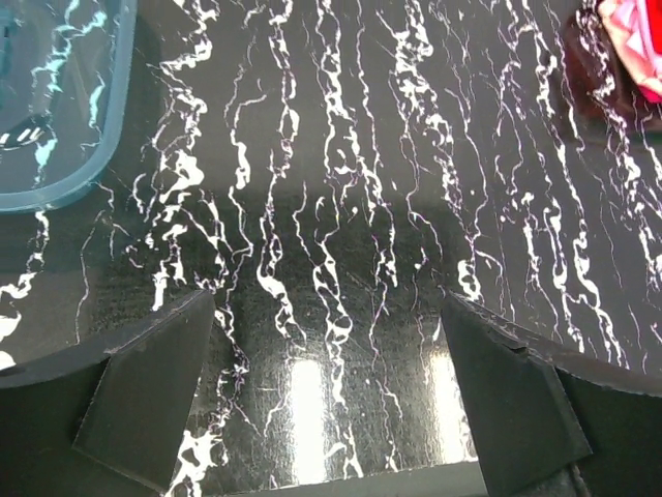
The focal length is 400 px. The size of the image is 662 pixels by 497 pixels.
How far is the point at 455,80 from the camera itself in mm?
532

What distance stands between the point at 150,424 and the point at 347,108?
431 millimetres

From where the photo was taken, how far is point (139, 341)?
0.310ft

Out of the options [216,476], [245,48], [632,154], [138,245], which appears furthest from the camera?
[632,154]

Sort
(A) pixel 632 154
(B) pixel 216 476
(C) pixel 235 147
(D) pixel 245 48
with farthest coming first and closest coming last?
(A) pixel 632 154 → (D) pixel 245 48 → (C) pixel 235 147 → (B) pixel 216 476

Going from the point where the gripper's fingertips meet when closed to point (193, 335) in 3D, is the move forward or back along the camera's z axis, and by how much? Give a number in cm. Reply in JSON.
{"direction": "back", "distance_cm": 1.9}

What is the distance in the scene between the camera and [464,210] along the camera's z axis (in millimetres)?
473

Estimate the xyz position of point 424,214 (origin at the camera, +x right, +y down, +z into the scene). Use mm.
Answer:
(104, -42, 456)

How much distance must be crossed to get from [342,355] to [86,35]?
16.28 inches

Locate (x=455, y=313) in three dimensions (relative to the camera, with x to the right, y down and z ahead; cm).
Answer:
(4.3, 2.1, 14.0)

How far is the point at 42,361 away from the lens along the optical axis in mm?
79

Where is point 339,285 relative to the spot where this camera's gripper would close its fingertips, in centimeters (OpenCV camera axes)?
(0.9, 1.4, 25.5)

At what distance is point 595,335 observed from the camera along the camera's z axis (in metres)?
0.472

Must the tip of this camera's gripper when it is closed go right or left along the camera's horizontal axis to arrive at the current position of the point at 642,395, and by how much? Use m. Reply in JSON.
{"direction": "right", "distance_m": 0.047}

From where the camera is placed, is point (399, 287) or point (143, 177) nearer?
point (143, 177)

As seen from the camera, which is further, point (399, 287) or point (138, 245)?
point (399, 287)

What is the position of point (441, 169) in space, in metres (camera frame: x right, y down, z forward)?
(0.130, -0.099, 0.481)

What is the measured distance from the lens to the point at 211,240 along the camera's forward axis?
0.382 metres

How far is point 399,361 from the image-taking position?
1.306 feet

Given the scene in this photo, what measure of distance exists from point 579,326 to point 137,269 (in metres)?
0.484

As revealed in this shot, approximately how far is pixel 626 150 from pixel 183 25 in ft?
2.036

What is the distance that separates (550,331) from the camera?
45.7 cm

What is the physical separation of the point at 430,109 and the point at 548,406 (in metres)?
0.481

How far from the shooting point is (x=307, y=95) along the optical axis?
460 mm

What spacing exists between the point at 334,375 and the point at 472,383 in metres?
0.268

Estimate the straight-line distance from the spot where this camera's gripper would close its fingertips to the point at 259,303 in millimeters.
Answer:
239

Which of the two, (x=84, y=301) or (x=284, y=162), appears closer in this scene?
(x=84, y=301)
